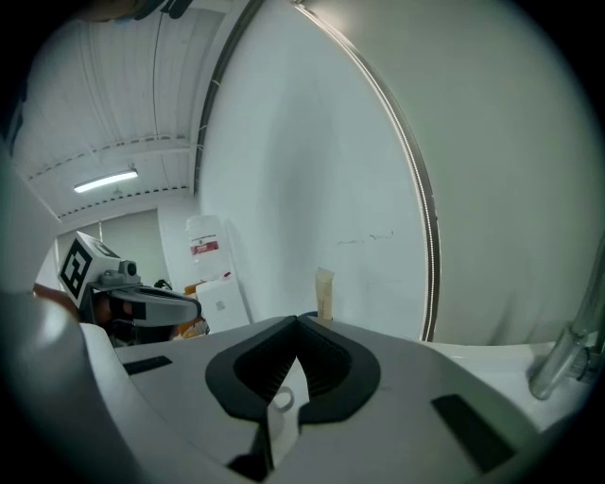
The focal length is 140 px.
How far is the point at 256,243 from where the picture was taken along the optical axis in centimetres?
62.8

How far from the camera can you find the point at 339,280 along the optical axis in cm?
31.1

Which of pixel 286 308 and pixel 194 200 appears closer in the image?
pixel 286 308

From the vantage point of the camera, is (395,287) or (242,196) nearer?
(395,287)

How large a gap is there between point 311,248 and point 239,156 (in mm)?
628

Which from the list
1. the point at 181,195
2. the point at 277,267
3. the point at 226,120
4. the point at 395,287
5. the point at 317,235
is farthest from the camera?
the point at 181,195

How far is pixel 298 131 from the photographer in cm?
31.3

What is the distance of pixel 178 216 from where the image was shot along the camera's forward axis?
2.846 m

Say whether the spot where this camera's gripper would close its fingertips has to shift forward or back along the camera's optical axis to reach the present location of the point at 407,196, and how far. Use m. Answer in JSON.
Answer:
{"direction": "forward", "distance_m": 0.072}

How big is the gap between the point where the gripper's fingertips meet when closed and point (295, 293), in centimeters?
37.3

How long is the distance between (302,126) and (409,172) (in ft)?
0.917

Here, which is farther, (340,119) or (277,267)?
(277,267)

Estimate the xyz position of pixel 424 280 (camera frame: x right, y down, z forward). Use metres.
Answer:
(0.194, 0.057, 0.178)

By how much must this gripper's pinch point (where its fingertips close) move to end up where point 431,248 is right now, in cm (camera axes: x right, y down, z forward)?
(19.9, -4.7, 6.1)

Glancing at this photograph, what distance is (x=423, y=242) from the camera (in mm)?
173

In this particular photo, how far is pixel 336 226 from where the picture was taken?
0.293 meters

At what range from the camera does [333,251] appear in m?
0.312

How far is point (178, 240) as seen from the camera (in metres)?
2.810

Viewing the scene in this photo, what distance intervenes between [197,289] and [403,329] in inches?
41.74

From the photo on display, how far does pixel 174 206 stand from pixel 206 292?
11.349 feet

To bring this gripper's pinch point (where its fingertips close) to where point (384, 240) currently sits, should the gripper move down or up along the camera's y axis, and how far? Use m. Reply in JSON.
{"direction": "up", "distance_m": 0.059}

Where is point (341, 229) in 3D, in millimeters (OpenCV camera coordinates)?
(83, -30, 284)

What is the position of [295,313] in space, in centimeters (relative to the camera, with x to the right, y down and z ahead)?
(-1.9, 25.3, 49.1)

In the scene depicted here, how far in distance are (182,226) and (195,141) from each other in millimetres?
2205

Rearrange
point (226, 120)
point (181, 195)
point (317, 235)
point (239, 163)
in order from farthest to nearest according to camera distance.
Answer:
point (181, 195) → point (226, 120) → point (239, 163) → point (317, 235)

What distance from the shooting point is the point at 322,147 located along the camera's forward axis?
272 mm

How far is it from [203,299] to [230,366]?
995 millimetres
